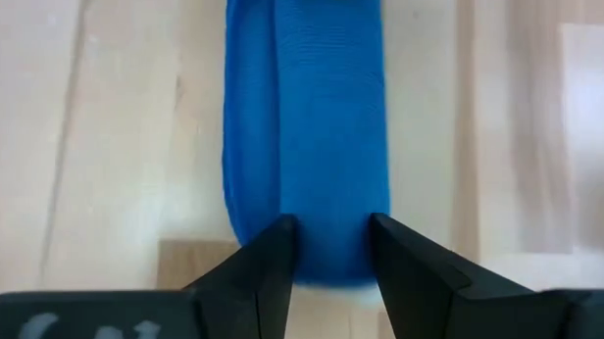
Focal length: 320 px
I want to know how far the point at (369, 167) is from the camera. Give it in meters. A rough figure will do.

It's about 0.11 m away.

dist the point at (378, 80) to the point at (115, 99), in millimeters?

107 mm or so.

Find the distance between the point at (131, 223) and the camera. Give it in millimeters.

Around 126 mm.

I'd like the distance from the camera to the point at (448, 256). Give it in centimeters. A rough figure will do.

Maybe 7 cm.

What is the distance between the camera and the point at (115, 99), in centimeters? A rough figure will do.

I'd say 13 cm.

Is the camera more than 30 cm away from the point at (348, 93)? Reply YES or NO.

NO

